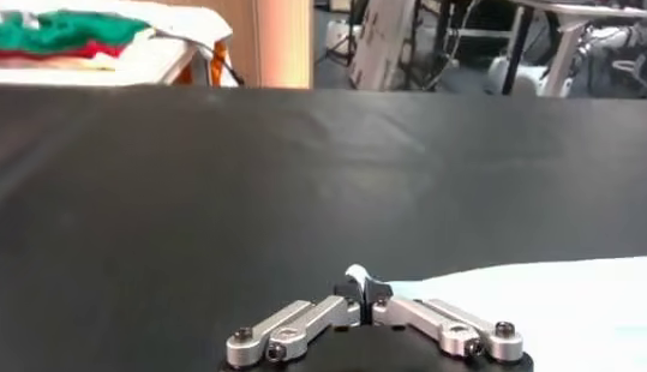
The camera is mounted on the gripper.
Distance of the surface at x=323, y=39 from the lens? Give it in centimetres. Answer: about 406.0 cm
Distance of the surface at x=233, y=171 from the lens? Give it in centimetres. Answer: about 35.0 cm
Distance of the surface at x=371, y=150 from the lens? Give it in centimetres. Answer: about 39.0 cm
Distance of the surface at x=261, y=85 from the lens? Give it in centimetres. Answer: about 187.7 cm
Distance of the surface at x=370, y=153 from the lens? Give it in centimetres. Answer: about 38.5 cm
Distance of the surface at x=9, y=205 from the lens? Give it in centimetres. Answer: about 30.0 cm
